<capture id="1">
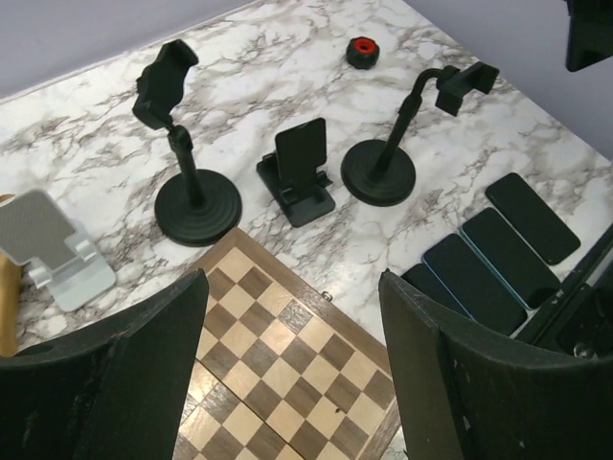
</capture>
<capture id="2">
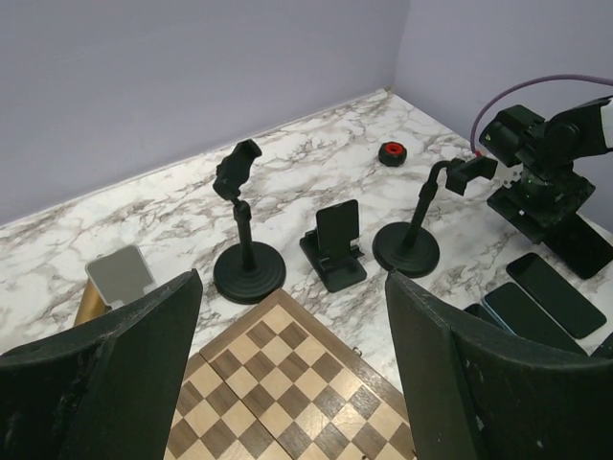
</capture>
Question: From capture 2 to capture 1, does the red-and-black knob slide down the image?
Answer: no

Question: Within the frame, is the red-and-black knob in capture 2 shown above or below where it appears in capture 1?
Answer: below

